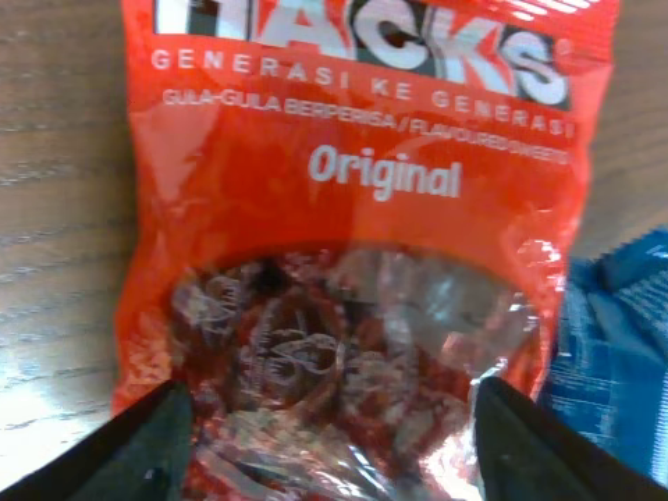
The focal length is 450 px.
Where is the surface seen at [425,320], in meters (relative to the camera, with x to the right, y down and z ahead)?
(0.018, 0.014, 0.089)

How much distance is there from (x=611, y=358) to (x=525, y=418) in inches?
2.57

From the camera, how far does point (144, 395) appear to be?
0.285ft

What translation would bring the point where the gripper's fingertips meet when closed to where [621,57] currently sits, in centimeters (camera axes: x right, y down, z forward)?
(9.4, -9.6, 4.9)

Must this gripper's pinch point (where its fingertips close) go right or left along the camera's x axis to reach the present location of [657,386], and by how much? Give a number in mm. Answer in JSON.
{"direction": "right", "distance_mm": 88}

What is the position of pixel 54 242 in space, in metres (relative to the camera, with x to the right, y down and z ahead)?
(-0.059, -0.002, 0.093)

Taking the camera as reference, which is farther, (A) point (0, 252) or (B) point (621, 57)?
(B) point (621, 57)

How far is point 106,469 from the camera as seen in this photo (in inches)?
2.41

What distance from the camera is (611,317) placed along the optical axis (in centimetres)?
12.7

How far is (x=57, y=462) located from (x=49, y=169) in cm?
5.8

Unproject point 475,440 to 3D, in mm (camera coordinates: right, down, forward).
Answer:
(30, 40, 95)

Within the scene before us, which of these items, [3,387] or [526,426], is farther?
[3,387]

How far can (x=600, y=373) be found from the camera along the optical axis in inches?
4.83

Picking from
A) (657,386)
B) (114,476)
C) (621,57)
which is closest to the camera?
(114,476)

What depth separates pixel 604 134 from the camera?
0.147 metres

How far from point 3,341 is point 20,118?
1.81 inches

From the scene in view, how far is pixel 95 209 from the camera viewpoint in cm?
9.5

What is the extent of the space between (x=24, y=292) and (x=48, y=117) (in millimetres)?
36

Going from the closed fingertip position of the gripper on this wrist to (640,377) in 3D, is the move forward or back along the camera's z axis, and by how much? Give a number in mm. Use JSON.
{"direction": "forward", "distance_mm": 27}

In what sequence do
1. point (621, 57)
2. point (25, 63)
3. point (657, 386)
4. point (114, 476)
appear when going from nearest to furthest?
point (114, 476) → point (25, 63) → point (657, 386) → point (621, 57)

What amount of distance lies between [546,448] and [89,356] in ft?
0.301

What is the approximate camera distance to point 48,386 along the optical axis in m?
0.097

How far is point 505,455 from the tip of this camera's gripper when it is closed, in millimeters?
36

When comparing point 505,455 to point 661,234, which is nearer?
point 505,455

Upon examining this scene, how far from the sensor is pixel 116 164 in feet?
0.311

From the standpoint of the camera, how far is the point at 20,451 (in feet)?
0.317

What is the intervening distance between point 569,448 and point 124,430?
0.066m
